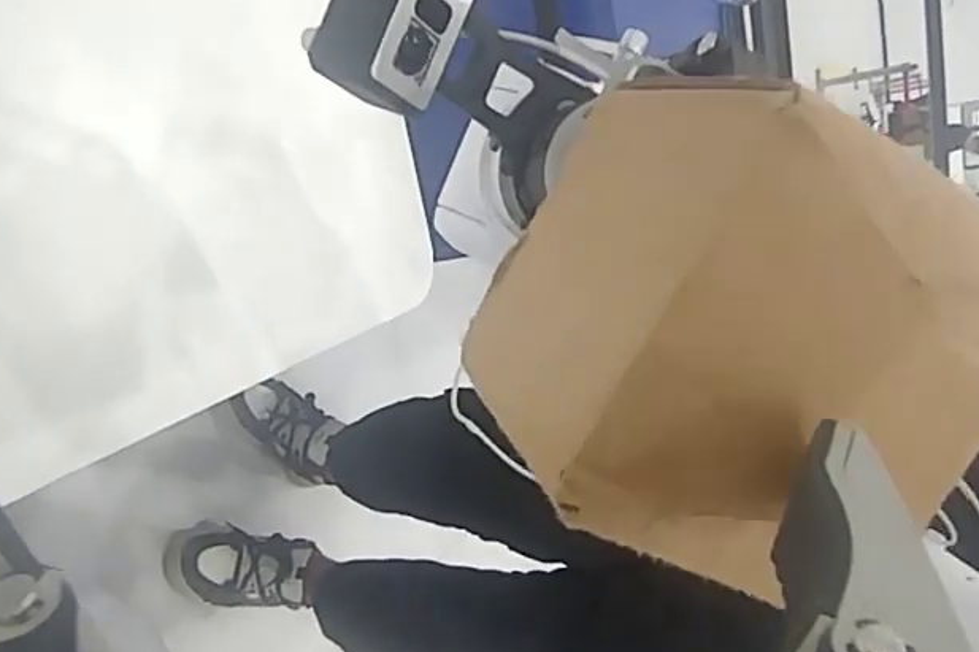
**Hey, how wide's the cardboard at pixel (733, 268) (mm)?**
102 millimetres

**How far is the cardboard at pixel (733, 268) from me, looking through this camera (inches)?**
4.9 inches

